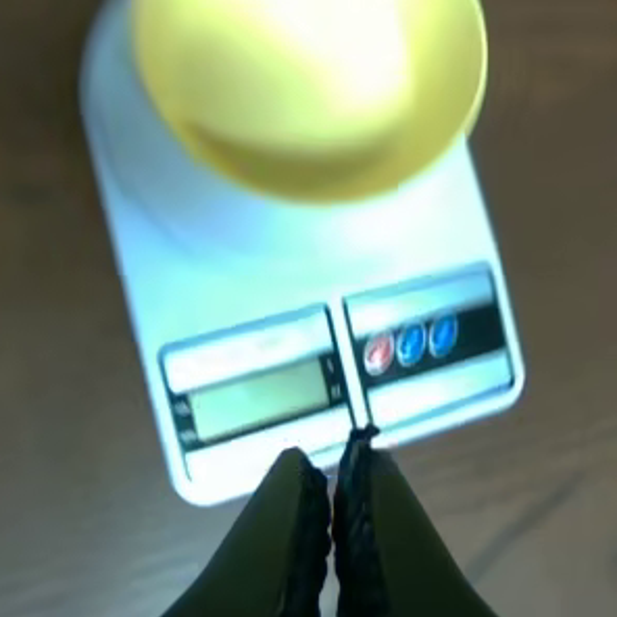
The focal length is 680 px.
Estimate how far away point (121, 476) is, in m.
0.260
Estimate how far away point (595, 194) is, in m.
0.334
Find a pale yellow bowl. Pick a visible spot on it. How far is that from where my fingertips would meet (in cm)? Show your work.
Where the fingertips would meet: at (331, 490), depth: about 9.5 cm
Pale yellow bowl: at (305, 36), depth: about 26.1 cm
Ahead = object depth - fingertip depth = 26.1 - 9.5 = 16.6 cm
Right of the fingertips: about -1.2 cm
Down from the fingertips: about -11.6 cm
Distance = sqrt(ahead^2 + right^2 + down^2) = sqrt(16.6^2 + (-1.2)^2 + (-11.6)^2) = 20.3 cm
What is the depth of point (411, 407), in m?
0.277
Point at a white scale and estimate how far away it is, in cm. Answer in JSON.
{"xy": [288, 386], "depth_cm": 26.3}
